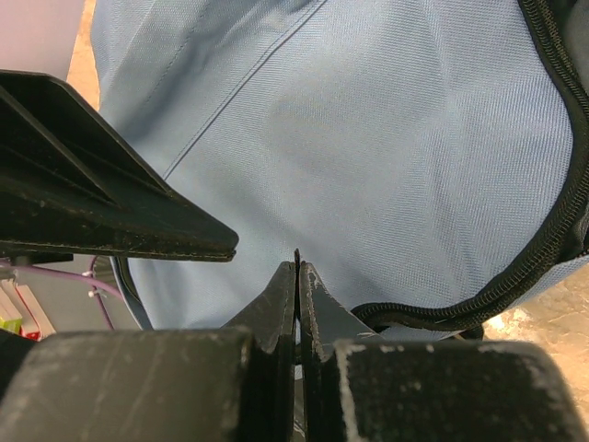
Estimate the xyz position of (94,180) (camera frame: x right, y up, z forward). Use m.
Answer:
(-0.058, 0.013, 0.101)

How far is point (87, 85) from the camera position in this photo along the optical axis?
51.1 centimetres

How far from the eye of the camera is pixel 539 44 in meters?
0.159

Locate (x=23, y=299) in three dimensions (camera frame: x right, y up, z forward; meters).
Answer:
(-0.454, -0.119, 0.583)

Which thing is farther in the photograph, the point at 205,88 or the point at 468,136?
the point at 205,88

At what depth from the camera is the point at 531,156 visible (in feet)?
0.504

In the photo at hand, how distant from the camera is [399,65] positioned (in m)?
0.176

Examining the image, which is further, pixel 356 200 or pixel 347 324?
pixel 356 200

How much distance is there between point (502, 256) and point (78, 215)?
157 millimetres

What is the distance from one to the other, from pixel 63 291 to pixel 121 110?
432 millimetres

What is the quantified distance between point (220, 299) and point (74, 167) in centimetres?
14.5

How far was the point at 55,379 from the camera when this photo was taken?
0.031m

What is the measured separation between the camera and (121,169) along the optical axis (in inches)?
4.71

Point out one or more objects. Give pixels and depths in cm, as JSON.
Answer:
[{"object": "zipper", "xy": [552, 230], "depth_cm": 14.0}]

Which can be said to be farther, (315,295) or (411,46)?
(411,46)

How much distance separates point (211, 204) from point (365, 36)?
13.4cm

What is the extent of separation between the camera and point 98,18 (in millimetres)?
259

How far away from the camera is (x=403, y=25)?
171 mm
